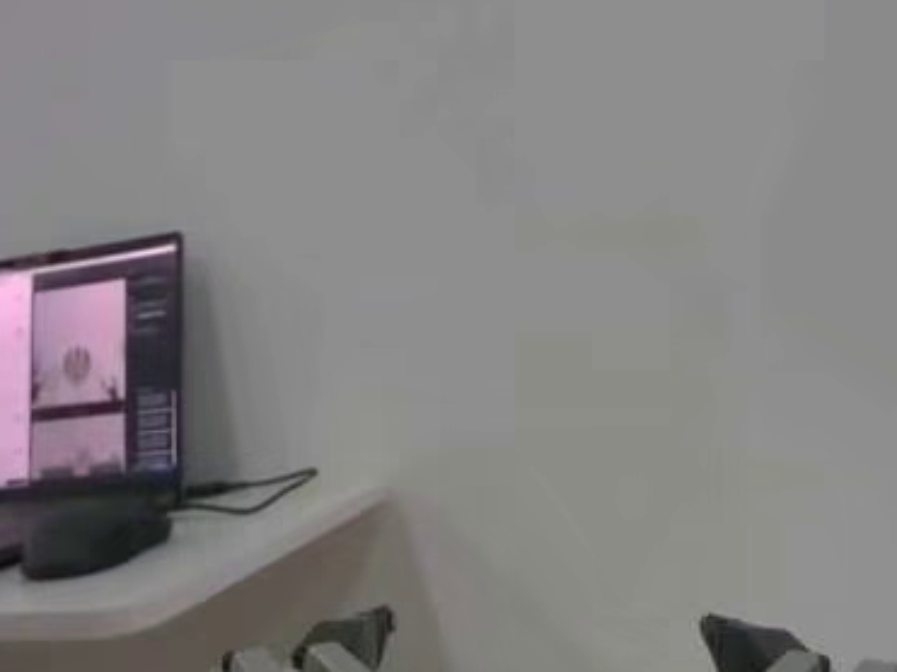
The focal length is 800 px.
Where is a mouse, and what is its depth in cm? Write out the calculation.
Location: (97, 535)
Edges: (23, 555), (166, 519)
Apparent size = √((166 - 23)² + (555 - 519)²) = 147 px
True size ≈ 9.5 cm
Distance = focal length · true size / apparent size = 800 · 9.5 / 147 = 51.7 cm
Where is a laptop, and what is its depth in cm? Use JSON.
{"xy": [35, 390], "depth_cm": 78.4}
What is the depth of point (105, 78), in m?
0.78
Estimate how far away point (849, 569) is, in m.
0.65
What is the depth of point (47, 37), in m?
0.80
